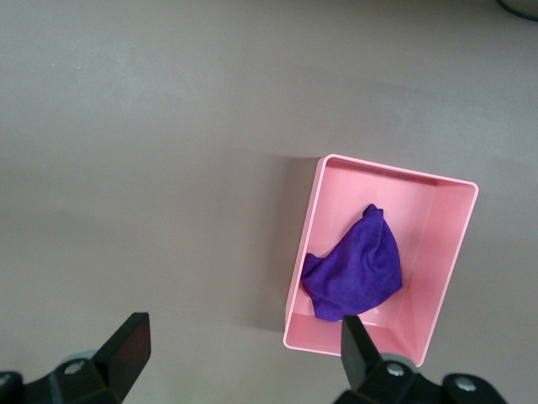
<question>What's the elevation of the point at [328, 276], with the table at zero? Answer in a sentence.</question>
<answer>Relative to the table, the height of the point at [328, 276] is 2.2 cm.</answer>
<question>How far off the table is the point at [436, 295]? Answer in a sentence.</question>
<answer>The point at [436, 295] is 8.1 cm above the table.</answer>
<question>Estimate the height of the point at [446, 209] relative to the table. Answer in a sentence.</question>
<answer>Measured up from the table, the point at [446, 209] is at 4.1 cm.</answer>
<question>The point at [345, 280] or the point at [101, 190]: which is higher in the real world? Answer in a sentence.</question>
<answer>Of the point at [345, 280] and the point at [101, 190], the point at [345, 280] is higher.</answer>
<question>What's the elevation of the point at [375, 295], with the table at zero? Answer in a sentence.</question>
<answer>Measured up from the table, the point at [375, 295] is at 1.8 cm.</answer>
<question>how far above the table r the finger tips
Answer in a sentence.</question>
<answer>The fingertips are 42.7 cm off the table.</answer>
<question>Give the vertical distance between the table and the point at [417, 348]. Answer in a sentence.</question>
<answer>Measured up from the table, the point at [417, 348] is at 7.7 cm.</answer>
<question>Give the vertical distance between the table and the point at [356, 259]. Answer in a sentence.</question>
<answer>Relative to the table, the height of the point at [356, 259] is 2.2 cm.</answer>
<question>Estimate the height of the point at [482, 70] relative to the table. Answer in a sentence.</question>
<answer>The point at [482, 70] is 0.0 cm above the table.</answer>
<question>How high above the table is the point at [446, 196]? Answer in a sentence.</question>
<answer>The point at [446, 196] is 3.2 cm above the table.</answer>
